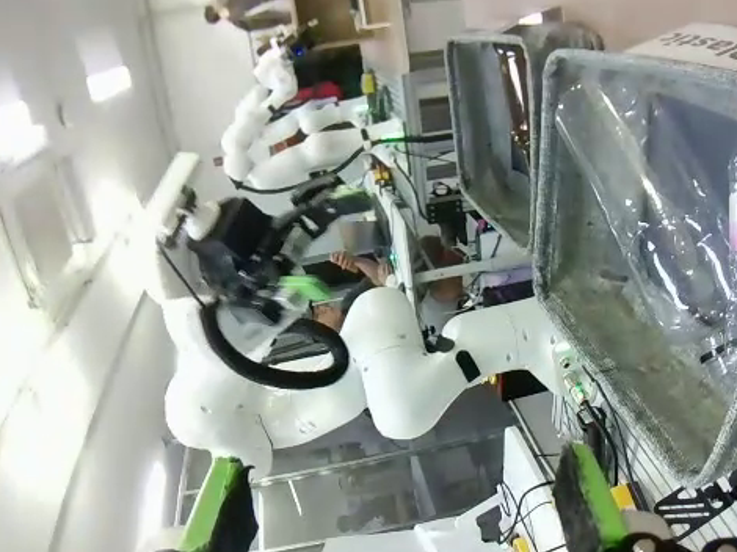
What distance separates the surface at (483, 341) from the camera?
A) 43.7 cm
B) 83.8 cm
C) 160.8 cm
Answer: B) 83.8 cm
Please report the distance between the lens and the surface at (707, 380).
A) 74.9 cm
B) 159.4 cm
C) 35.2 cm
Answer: C) 35.2 cm
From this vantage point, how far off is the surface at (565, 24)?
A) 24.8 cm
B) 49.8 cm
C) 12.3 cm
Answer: B) 49.8 cm
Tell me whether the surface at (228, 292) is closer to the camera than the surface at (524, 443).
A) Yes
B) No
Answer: A) Yes
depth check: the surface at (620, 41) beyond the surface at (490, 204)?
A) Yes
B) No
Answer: B) No
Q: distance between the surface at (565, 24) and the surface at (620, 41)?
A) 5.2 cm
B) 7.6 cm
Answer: B) 7.6 cm
